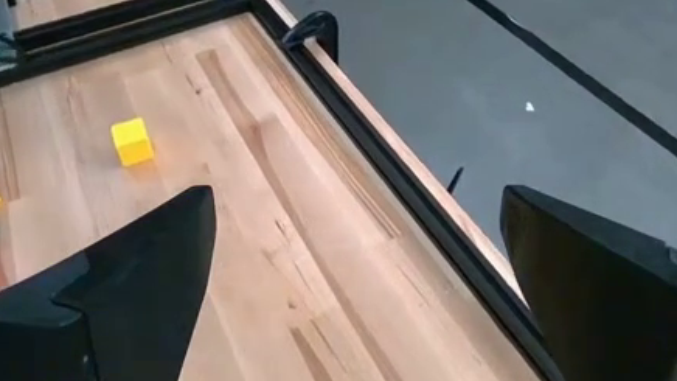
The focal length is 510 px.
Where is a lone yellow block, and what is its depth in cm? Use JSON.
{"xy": [131, 142], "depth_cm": 47.7}
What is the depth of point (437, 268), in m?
0.42
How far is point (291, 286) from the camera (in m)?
0.41
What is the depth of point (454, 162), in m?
1.59
